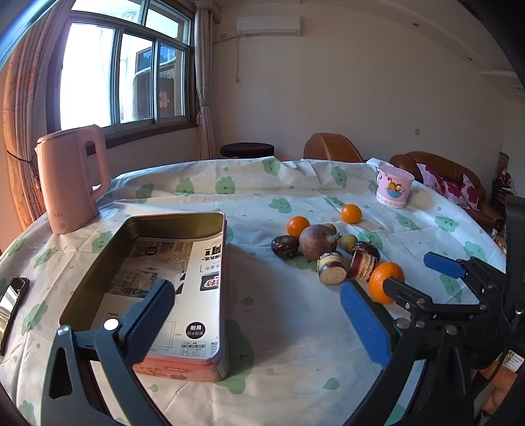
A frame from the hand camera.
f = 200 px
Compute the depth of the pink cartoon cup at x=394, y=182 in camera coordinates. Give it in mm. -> 379 millimeters
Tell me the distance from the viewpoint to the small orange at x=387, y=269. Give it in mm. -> 172 millimeters
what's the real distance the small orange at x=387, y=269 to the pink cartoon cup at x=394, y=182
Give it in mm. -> 312 millimeters
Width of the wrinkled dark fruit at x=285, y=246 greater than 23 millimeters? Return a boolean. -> True
